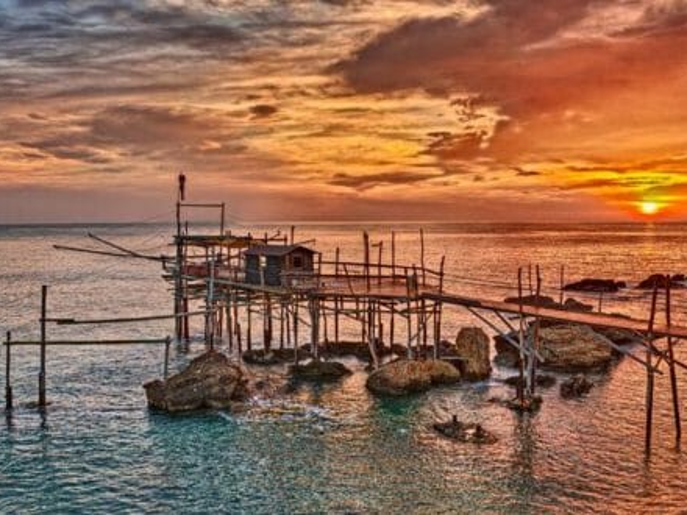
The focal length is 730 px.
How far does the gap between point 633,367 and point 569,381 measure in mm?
6425

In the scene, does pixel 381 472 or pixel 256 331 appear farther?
pixel 256 331

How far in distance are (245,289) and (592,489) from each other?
22792 millimetres

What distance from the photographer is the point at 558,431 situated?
25.8 m

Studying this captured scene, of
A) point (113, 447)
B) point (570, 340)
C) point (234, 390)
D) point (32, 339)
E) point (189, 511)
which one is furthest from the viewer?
point (32, 339)

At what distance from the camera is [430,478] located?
21.7m

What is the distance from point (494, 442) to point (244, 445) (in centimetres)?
842

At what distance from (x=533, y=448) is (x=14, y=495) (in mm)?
15795

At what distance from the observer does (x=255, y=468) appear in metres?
22.8

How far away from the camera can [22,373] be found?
3610 cm

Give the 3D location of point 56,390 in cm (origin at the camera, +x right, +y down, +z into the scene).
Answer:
(-1245, 582, 3271)

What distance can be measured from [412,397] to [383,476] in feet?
27.9

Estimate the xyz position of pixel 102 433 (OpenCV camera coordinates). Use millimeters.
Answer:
(-8541, 6242, 26579)

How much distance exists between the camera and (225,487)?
2150 centimetres

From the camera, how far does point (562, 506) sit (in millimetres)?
19619

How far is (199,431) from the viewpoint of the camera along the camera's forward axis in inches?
1043

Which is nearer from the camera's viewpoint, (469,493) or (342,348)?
(469,493)

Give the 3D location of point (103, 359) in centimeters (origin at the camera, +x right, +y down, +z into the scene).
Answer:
(-1257, 538, 3935)

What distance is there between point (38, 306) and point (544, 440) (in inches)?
2026

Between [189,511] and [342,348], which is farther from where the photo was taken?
[342,348]

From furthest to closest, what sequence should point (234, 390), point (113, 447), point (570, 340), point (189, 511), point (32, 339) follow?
point (32, 339)
point (570, 340)
point (234, 390)
point (113, 447)
point (189, 511)

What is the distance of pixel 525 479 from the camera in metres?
21.5

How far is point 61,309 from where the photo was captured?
63.6m
